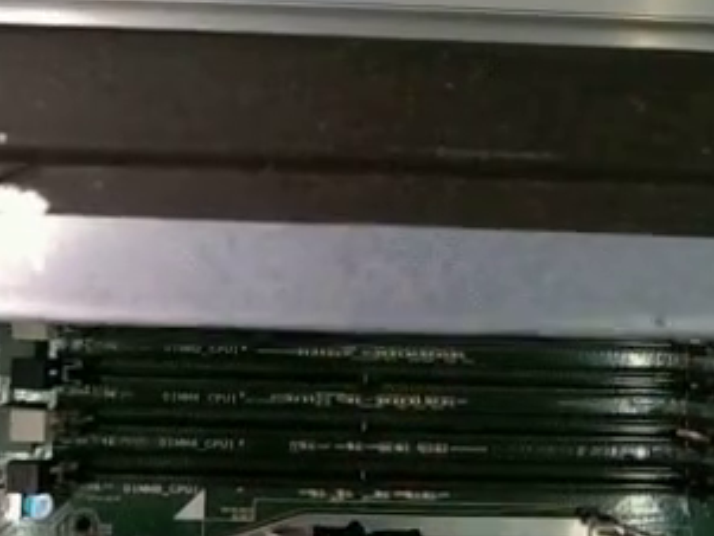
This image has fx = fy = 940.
Depth comparison of the case wall at (x=311, y=103) and the surface at (x=492, y=423): the farther is the surface at (x=492, y=423).
As the crow flies, the surface at (x=138, y=340) to the case wall at (x=311, y=103) is 15.3cm.
Between the surface at (x=440, y=5) and the surface at (x=138, y=340), the object deeper in the scene is the surface at (x=440, y=5).
The surface at (x=584, y=10) lies at a distance from the surface at (x=492, y=423) of about 10.7cm.
The distance from the camera to the surface at (x=584, y=10) comes out to 23.8cm.
The photo places the surface at (x=582, y=399) at a depth of 21.0cm.
The surface at (x=440, y=5) and the surface at (x=582, y=399) sit about 10.2cm from each other.
